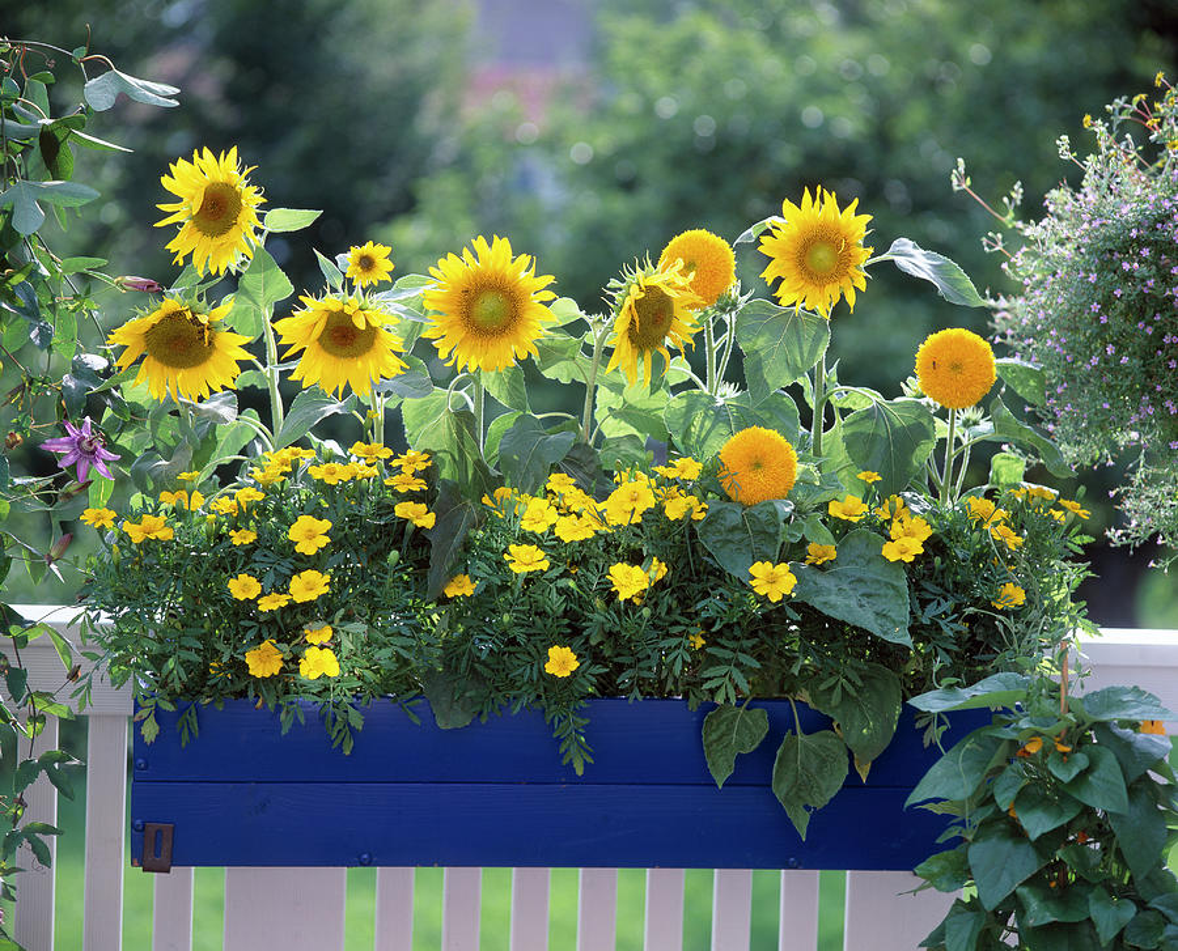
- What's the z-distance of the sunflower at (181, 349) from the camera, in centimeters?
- I'd estimate 199.3 cm.
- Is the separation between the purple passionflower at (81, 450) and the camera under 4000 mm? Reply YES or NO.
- YES
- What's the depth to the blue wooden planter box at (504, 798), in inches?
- Close to 78.5 in.
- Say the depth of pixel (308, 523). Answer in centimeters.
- I'd say 194.4 cm.
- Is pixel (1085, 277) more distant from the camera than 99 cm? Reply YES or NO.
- YES
